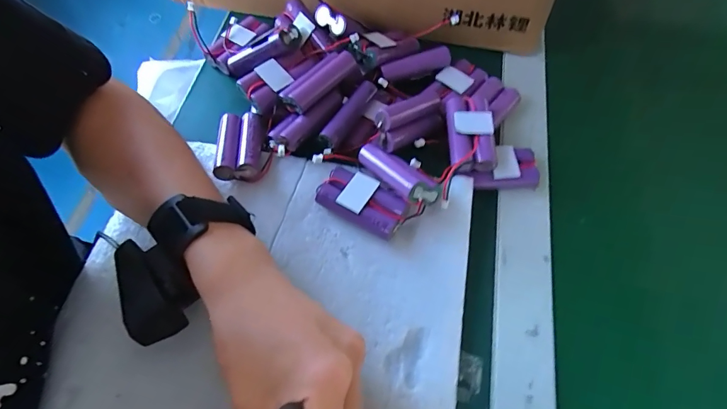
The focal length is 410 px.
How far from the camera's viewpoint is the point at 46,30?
27.4cm

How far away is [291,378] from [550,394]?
0.581ft

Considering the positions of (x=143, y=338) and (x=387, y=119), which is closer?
(x=143, y=338)

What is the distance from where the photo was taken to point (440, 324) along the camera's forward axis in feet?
0.905

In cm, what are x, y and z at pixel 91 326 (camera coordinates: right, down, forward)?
(-18.9, 8.5, 28.3)

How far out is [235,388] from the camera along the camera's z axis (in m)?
0.215

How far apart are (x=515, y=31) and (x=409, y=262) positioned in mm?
250

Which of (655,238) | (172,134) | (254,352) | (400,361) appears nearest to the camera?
(254,352)

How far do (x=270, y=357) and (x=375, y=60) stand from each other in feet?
0.887

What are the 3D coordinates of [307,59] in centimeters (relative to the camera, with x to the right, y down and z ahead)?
(-5.0, -13.1, 36.8)

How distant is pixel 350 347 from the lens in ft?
0.727

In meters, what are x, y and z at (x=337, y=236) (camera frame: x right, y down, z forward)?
(-0.020, 0.025, 0.313)

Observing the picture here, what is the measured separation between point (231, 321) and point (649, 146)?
0.780 metres

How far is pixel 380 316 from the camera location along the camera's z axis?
28.4cm

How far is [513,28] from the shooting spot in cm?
38.4

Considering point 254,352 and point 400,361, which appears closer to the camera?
point 254,352

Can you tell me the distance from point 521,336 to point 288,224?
0.189 m

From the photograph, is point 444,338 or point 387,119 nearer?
point 444,338

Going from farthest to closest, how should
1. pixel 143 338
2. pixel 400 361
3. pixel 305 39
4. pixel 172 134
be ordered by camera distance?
pixel 305 39, pixel 172 134, pixel 400 361, pixel 143 338

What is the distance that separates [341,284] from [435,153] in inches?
5.32

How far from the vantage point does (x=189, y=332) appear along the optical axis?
0.293m

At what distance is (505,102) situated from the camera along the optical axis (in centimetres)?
36.2

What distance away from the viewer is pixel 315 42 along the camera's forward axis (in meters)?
0.375
